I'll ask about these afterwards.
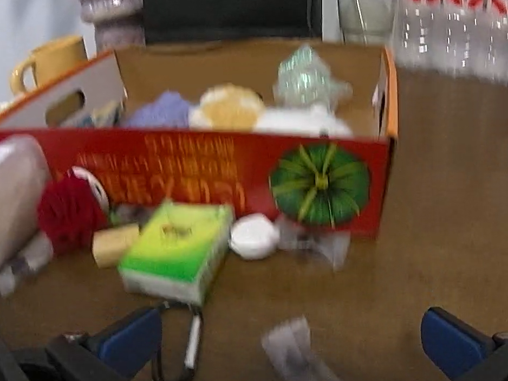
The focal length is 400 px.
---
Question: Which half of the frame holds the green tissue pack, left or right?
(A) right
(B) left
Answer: B

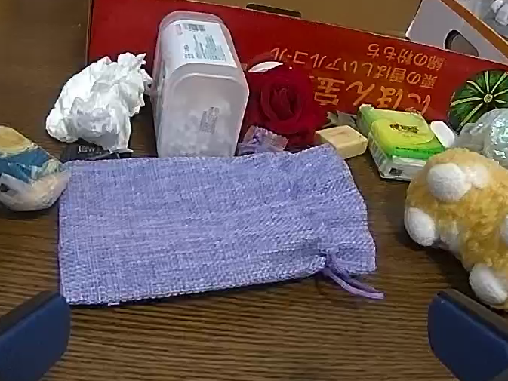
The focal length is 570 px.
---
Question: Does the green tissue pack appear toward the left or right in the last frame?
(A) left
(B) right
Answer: B

